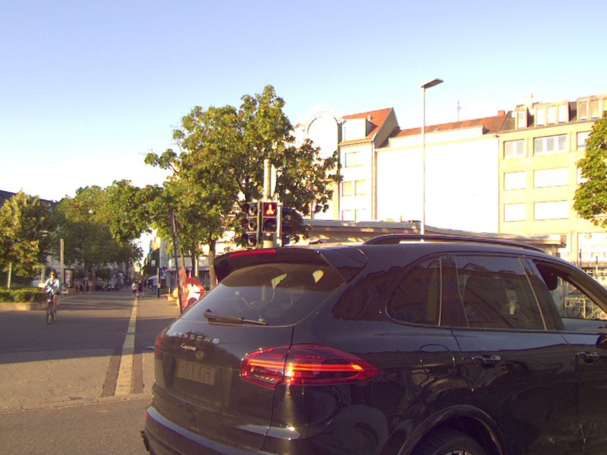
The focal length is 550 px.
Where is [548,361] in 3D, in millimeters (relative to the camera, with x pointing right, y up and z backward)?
(1358, -726, -3192)

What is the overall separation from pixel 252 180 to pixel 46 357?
9.49 metres

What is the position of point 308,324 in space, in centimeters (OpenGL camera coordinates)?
(2, -42, -247)

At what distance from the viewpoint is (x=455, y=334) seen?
2.94 metres

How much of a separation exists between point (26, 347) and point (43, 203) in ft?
71.5

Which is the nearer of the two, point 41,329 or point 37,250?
point 41,329

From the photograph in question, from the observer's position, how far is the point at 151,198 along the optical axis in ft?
98.0

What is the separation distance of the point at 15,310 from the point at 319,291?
27.9 meters

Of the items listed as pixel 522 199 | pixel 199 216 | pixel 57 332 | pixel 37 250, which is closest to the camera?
pixel 57 332

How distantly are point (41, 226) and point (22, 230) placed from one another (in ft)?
4.42

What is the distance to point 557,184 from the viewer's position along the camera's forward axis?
5785 centimetres

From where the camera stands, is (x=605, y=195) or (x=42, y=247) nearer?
(x=605, y=195)

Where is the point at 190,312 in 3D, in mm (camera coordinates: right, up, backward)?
(-498, -359, -2386)

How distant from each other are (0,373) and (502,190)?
5756cm

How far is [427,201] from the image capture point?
63536mm

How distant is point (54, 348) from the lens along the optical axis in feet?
38.3

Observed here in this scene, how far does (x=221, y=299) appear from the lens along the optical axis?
2.46m

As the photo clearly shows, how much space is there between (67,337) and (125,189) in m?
13.0

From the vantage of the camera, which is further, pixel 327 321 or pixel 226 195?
pixel 226 195

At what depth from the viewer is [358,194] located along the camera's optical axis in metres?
67.1

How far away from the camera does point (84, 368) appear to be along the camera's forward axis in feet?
31.6

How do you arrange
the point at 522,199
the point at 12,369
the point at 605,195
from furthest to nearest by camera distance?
the point at 522,199, the point at 605,195, the point at 12,369

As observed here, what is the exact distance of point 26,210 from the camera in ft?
98.7
